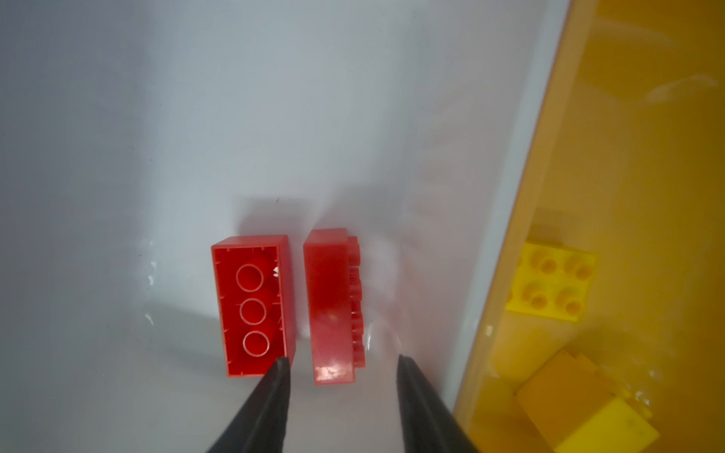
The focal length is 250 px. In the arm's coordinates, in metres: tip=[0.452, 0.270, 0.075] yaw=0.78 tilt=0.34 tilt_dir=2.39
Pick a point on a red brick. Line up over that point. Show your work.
Red brick: at (333, 305)
Going straight down, the gripper lands at: (342, 339)
Offset right in the image: about -0.004 m
Offset up in the image: about 0.016 m
Image right, in the arm's axes = (cos(yaw), sin(yaw)) = (cos(0.78), sin(0.78)) = (0.711, 0.703)
Image up, in the arm's axes = (-sin(yaw), cos(yaw)) = (-0.703, 0.711)
Move = offset right * image right + offset up * image up = -0.004 * (0.711, 0.703) + 0.016 * (-0.703, 0.711) = (-0.014, 0.009) m
Target = tip + move = (0.452, 0.270) + (-0.014, 0.009) = (0.438, 0.279) m
Distance to move = sqrt((-0.014)^2 + 0.009^2) = 0.017 m
Lined up already (within 0.02 m)? 0.017 < 0.02, so yes
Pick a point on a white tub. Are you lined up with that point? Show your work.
White tub: at (157, 117)
Going straight down, the gripper lands at: (342, 339)
Offset right in the image: about -0.093 m
Offset up in the image: about 0.096 m
Image right, in the arm's axes = (cos(yaw), sin(yaw)) = (cos(0.78), sin(0.78)) = (0.711, 0.703)
Image up, in the arm's axes = (-sin(yaw), cos(yaw)) = (-0.703, 0.711)
Move = offset right * image right + offset up * image up = -0.093 * (0.711, 0.703) + 0.096 * (-0.703, 0.711) = (-0.134, 0.003) m
Target = tip + move = (0.452, 0.270) + (-0.134, 0.003) = (0.318, 0.273) m
Distance to move = sqrt((-0.134)^2 + 0.003^2) = 0.134 m
Lined up (within 0.02 m)? 0.134 >= 0.02, so no
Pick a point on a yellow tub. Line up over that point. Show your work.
Yellow tub: at (647, 137)
Going straight down, the gripper lands at: (342, 339)
Offset right in the image: about 0.153 m
Offset up in the image: about 0.088 m
Image right, in the arm's axes = (cos(yaw), sin(yaw)) = (cos(0.78), sin(0.78)) = (0.711, 0.703)
Image up, in the arm's axes = (-sin(yaw), cos(yaw)) = (-0.703, 0.711)
Move = offset right * image right + offset up * image up = 0.153 * (0.711, 0.703) + 0.088 * (-0.703, 0.711) = (0.047, 0.170) m
Target = tip + move = (0.452, 0.270) + (0.047, 0.170) = (0.499, 0.440) m
Distance to move = sqrt(0.047^2 + 0.170^2) = 0.176 m
Lined up already (within 0.02 m)? 0.176 >= 0.02, so no
